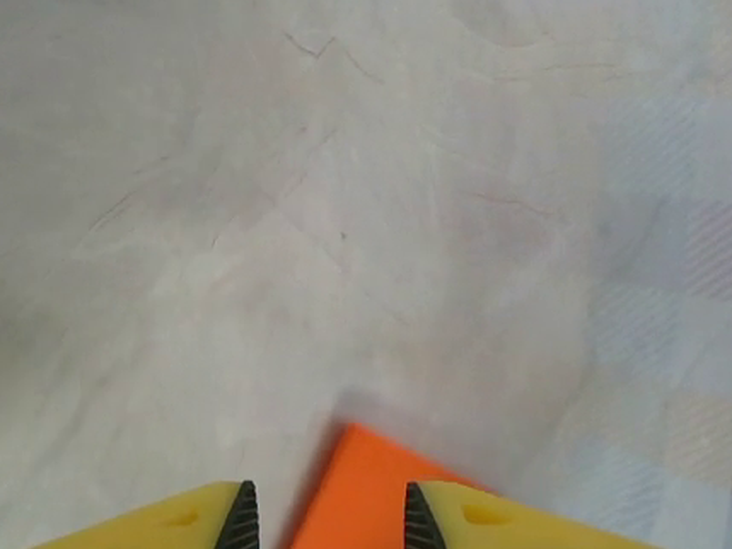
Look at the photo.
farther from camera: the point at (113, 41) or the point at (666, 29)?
the point at (666, 29)
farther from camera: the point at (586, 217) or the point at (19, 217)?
the point at (586, 217)
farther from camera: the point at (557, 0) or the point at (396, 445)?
the point at (557, 0)
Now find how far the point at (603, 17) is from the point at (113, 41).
19.3 cm
